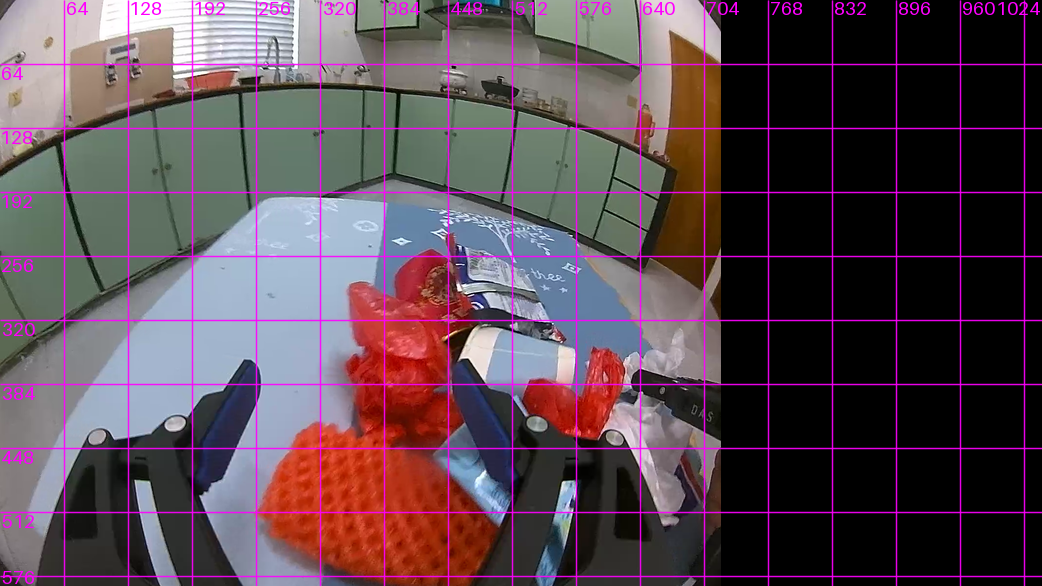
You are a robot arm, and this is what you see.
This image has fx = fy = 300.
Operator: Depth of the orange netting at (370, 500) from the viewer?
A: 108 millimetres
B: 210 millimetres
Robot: A
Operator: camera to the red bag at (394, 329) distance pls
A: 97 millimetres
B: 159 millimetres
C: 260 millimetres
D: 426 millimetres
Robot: B
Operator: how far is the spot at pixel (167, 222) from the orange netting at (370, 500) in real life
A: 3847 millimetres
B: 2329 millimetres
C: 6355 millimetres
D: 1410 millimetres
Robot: D
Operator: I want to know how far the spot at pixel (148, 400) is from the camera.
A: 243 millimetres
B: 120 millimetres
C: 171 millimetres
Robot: C
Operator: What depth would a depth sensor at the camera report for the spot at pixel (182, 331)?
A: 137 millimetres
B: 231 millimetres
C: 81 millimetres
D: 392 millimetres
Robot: B
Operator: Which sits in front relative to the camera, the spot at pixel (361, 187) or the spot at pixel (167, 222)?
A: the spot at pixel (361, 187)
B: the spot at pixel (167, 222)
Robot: B
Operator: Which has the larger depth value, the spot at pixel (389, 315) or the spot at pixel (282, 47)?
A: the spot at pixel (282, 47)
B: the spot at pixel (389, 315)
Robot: A
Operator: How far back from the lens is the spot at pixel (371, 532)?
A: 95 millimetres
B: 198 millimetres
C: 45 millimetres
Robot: A
